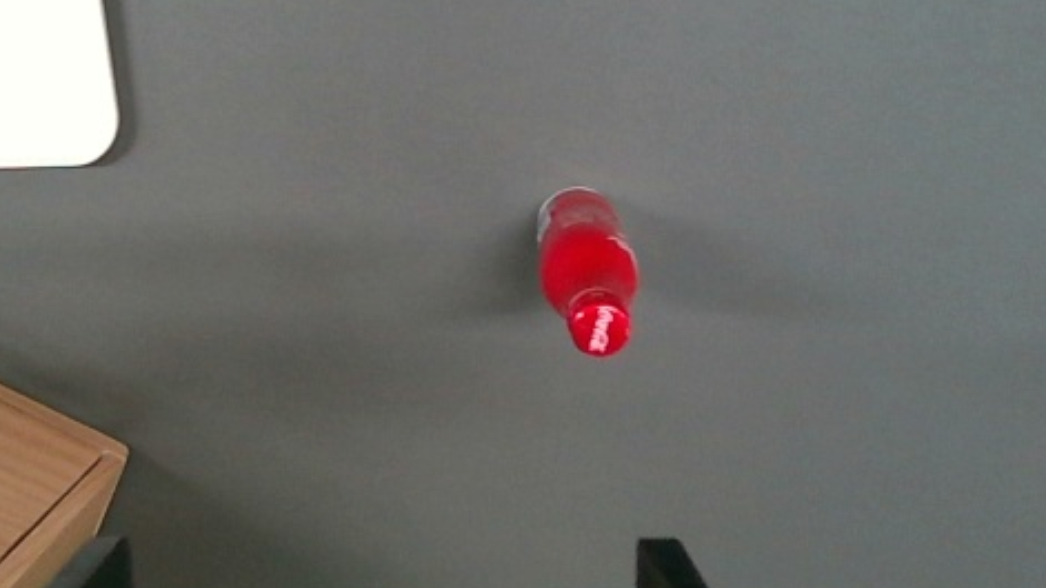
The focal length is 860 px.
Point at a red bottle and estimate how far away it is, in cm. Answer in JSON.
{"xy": [582, 249], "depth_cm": 44.9}
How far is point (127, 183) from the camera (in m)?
0.59
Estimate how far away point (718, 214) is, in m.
0.56
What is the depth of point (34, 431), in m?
0.62
